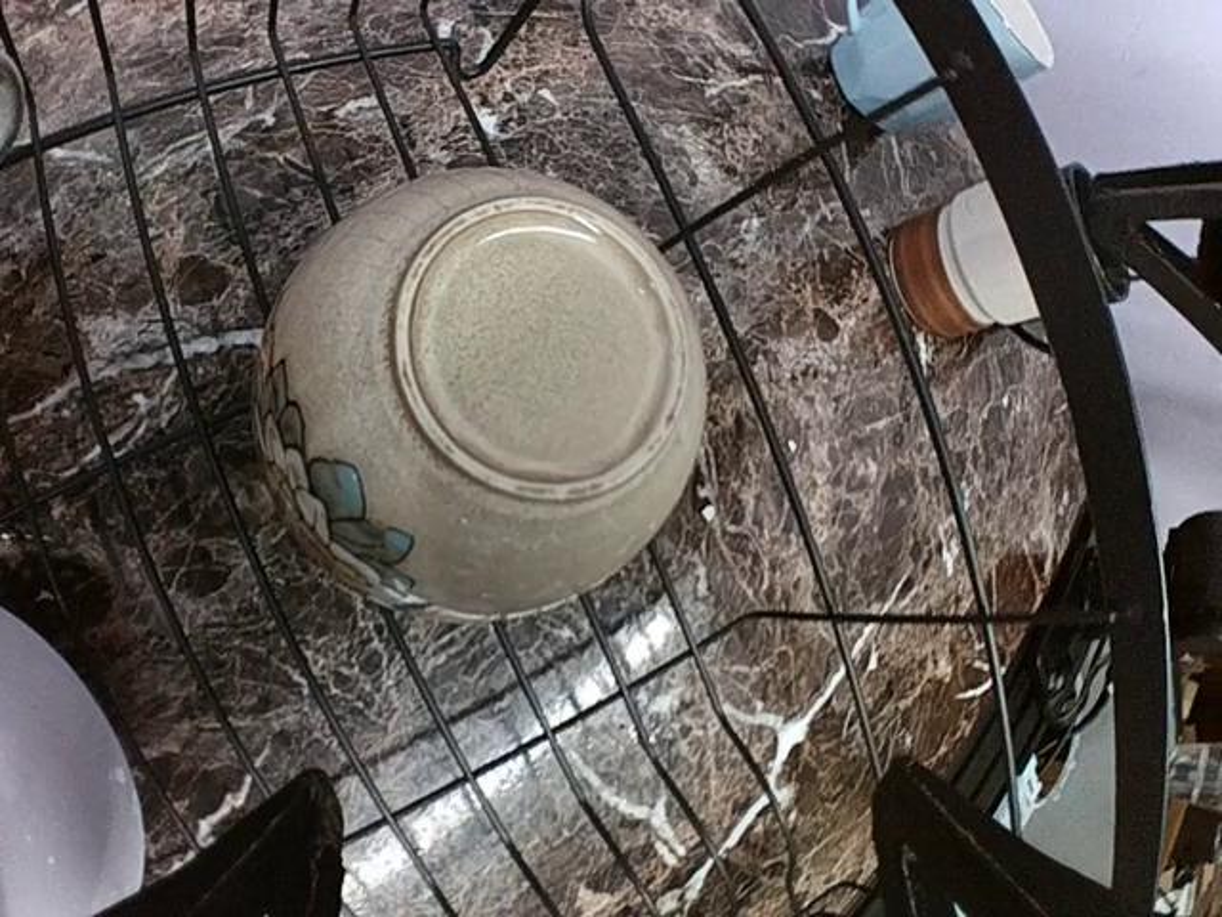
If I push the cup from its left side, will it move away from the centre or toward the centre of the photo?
away from the centre
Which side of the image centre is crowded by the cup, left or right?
right
